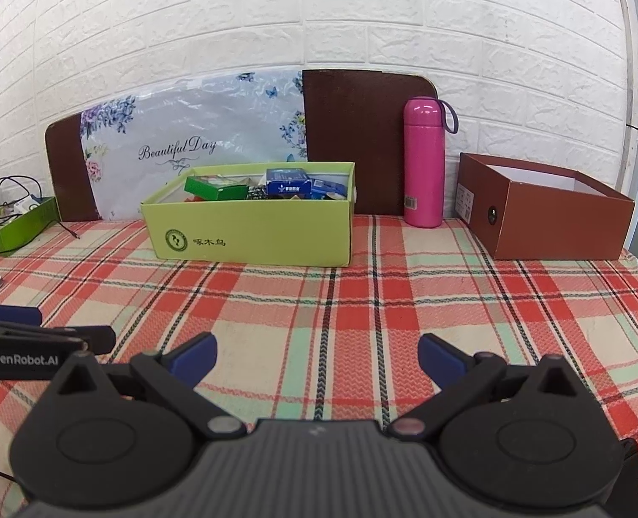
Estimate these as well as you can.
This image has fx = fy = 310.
How far does the camera sit from point column 210, row 51 (centimeters)? Answer in a sentence.
It's 44.0 cm away.
I'd like the distance from the camera to point column 333, row 246. Use centimeters. Tell me briefly.
Roughly 37.2 cm.
Would point column 338, row 36 be more than 20 cm from the camera in this shot? (yes/no)
Yes
At what distance from the camera does point column 535, row 162 appear (centimeters)? Tell me briefly.
About 47.2 cm.
Estimate how far point column 535, row 162 lies from point column 466, row 230 in the physical scene. Use centimeters. Tell me briefly.
Around 22.5 cm, point to point.
How far is point column 529, row 95 from me, looking through this camera (centimeters)? Answer in a sentence.
It's roughly 41.8 cm from the lens.
